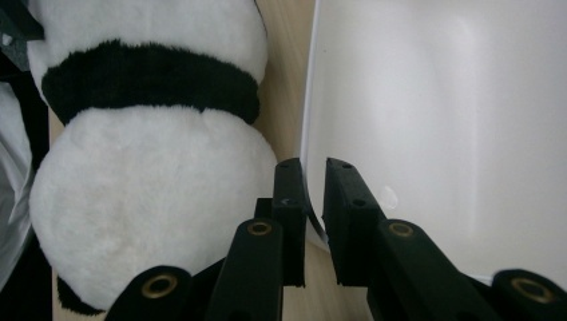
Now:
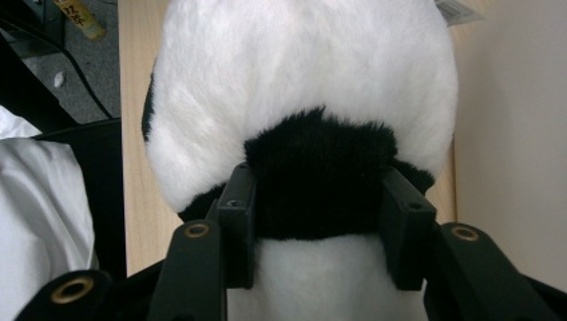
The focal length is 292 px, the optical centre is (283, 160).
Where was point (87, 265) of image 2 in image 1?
[26, 180]
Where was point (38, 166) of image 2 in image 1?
out of view
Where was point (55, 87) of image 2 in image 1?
[3, 44]
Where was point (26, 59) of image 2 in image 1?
out of view
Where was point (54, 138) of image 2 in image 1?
out of view
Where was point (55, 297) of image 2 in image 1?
on the gripper
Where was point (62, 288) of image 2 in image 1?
on the gripper
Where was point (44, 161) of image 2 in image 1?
out of view
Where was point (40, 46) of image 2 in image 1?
out of view
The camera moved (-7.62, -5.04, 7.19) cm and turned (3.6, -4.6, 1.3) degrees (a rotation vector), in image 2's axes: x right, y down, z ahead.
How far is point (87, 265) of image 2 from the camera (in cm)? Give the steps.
Match in image 1: (26, 180)
Lens distortion: small
With the camera's turn undone = (26, 180) rotated by (-3.6, 4.6, -1.3) degrees = (64, 202)
Parallax in y = 202 - 265 = -63 px
Pixels from centre = 202 - 160 = 42 px
Depth = (focal length * move down - pixels from centre * move ahead) / parallax = (292 * (-5.04) - 42 * 7.19) / (-63) = (-1471.68 - 301.98) / (-63) = -1773.66 / (-63) = 28.2 cm
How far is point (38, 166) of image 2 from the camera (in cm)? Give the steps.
Match in image 1: out of view, so can't triangulate
Depth by eye ~ 29.8 cm
